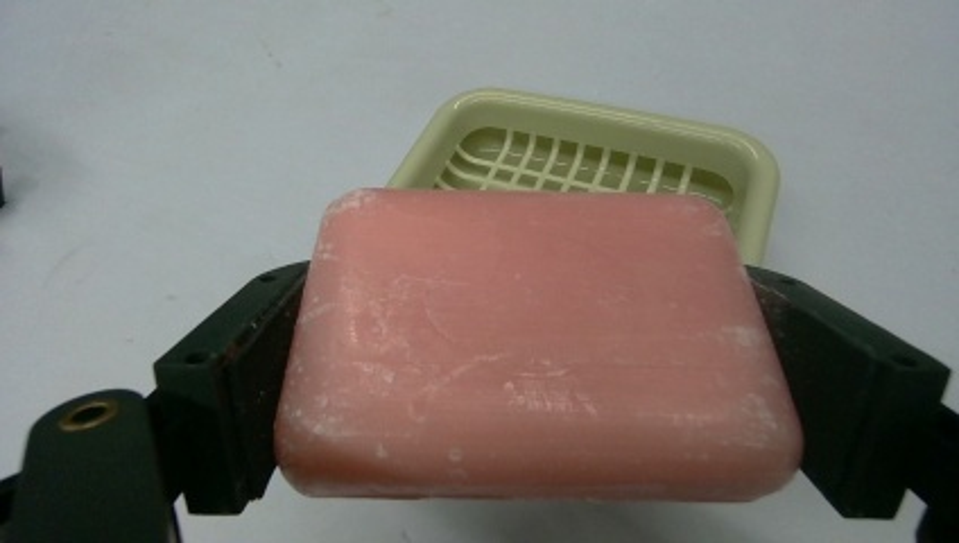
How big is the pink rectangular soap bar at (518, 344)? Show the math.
Real span ≈ 7.0 cm
Edge pixels: (296, 342), (773, 347)
Span in the image = √((773 − 296)² + (347 − 342)²) = 477 px
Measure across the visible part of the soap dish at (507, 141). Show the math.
Real span ≈ 12.0 cm
Edge pixels: (427, 129), (771, 203)
Span in the image = √((771 − 427)² + (203 − 129)²) = 352 px
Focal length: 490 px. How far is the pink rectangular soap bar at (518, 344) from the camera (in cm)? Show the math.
Depth = focal length × real span ÷ span in the image = 490 × 7.0 ÷ 477 = 7.2 cm
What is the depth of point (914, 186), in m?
0.178
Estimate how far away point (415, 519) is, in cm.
14.7
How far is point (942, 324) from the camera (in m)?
0.151
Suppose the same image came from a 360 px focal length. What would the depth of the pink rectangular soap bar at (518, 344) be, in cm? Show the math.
Depth = focal length × real span ÷ span in the image = 360 × 7.0 ÷ 477 = 5.3 cm
